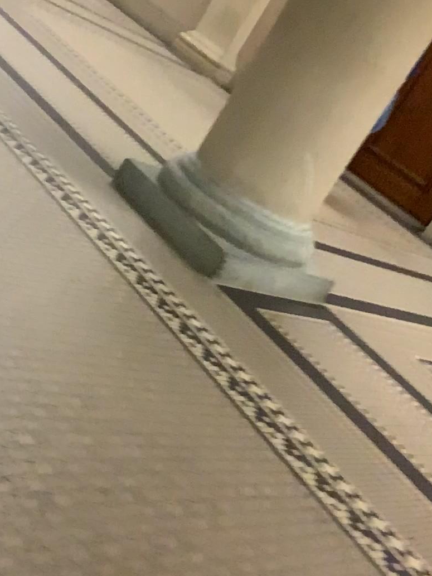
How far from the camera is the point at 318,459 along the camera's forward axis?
2369 millimetres

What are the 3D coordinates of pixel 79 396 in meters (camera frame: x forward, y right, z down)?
(1.94, -0.30, 0.24)

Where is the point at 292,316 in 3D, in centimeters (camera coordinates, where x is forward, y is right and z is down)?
(329, 28, 10)

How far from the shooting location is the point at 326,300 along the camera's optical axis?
374 cm

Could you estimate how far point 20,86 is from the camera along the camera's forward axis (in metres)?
3.91

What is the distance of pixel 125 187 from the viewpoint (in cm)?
346

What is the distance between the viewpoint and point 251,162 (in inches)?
131

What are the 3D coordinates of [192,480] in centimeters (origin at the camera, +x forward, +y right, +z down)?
(192, -5, 41)

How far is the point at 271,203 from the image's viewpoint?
340cm

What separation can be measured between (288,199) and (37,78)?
1525 millimetres

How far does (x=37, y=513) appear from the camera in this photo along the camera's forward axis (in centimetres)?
152

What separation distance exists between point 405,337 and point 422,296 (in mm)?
921

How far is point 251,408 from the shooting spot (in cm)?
240

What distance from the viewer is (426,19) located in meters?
3.14

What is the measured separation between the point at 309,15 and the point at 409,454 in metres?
1.58
